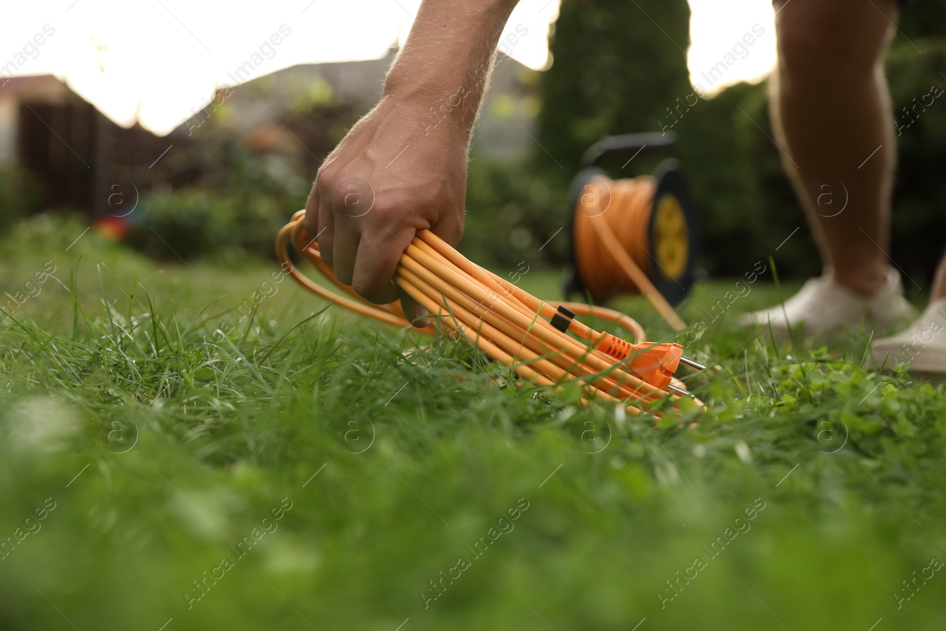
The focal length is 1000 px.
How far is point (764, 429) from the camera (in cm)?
74.2
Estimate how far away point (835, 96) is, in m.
1.263
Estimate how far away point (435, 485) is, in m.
0.639
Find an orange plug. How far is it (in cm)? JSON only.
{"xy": [645, 358], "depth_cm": 82.9}
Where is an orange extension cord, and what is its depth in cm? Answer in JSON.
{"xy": [511, 323], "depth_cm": 82.3}
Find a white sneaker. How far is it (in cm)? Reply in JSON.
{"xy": [835, 307], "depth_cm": 130.6}
